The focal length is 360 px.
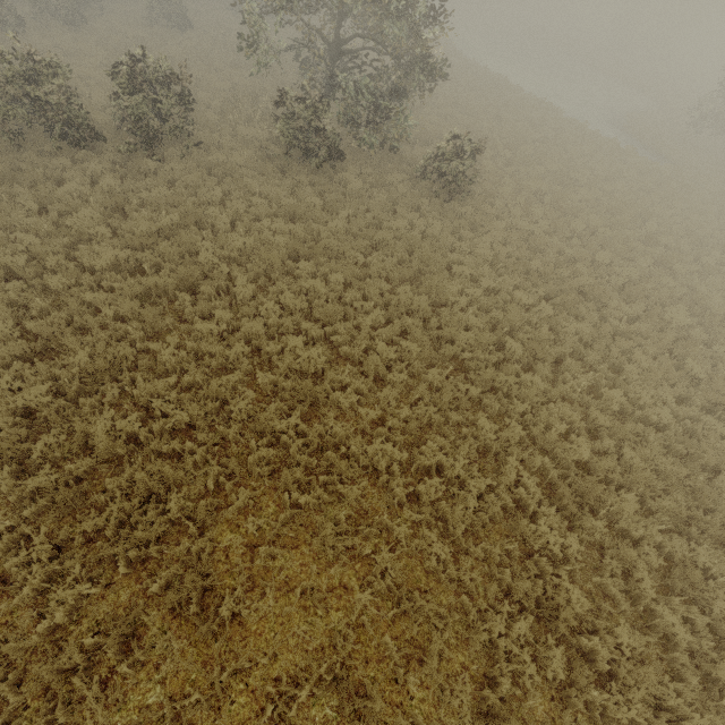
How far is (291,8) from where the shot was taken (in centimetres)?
1202

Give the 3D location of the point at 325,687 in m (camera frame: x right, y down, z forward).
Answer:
(-0.52, 4.61, 5.15)

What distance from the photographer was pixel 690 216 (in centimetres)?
1803

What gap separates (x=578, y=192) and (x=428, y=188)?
849cm

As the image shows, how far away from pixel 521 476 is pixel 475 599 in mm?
2741

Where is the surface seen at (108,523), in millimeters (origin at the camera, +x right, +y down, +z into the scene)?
(-4004, 2541, 5707)

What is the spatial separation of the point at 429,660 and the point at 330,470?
10.9 ft

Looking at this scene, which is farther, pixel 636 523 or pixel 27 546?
pixel 636 523

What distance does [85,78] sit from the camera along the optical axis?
659 inches

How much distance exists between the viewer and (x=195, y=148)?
13336mm

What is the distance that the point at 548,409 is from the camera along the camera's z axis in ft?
29.0

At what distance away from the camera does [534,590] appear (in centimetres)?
622

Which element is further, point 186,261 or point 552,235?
point 552,235

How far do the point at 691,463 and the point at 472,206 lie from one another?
36.9ft

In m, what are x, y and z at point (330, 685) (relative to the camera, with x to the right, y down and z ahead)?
(-0.46, 4.61, 5.16)

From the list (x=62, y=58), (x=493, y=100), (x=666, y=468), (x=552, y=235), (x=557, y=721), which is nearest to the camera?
(x=557, y=721)

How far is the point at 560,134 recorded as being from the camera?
22656 mm

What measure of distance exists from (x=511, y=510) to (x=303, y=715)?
4.76 metres

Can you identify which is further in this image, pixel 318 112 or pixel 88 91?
pixel 88 91

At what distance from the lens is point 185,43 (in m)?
22.1

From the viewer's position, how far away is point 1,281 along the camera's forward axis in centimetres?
866

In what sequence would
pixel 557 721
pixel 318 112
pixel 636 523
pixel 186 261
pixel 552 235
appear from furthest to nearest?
pixel 552 235 > pixel 318 112 > pixel 186 261 > pixel 636 523 > pixel 557 721
